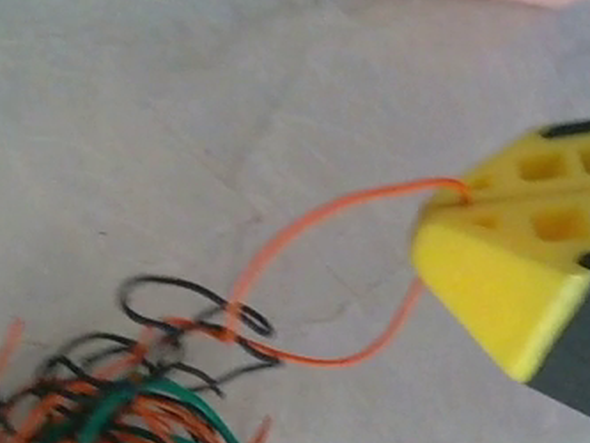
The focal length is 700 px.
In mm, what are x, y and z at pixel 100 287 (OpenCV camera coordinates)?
(-62, 21, 218)

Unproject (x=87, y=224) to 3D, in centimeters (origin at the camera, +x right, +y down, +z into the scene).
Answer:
(-6.6, 0.1, 22.1)

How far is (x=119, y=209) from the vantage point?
0.229 metres

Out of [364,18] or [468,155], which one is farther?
[468,155]

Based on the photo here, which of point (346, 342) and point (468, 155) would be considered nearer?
point (346, 342)

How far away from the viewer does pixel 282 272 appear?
0.883ft

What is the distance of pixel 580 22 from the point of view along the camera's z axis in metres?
0.485

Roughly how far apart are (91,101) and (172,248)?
0.055 metres

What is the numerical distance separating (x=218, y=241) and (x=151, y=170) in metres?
0.035

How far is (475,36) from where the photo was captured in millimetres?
395

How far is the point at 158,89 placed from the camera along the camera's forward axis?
0.821 feet

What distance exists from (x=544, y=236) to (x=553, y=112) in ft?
1.027

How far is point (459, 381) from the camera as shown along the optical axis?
32.5cm

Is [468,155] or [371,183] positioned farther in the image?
[468,155]

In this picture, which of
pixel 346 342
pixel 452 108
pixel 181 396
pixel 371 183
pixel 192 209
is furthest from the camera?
pixel 452 108

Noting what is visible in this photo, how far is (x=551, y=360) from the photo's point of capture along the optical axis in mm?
145

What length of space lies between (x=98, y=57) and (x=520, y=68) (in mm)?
270

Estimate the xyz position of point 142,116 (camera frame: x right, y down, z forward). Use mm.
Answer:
(-53, -36, 243)

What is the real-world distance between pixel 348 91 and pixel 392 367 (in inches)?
4.84

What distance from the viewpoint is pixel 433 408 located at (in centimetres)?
31.0

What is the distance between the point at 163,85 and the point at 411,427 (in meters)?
0.175

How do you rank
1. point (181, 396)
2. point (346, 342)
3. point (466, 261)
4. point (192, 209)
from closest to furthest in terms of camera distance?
1. point (466, 261)
2. point (181, 396)
3. point (192, 209)
4. point (346, 342)

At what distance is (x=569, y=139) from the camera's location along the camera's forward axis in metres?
0.162
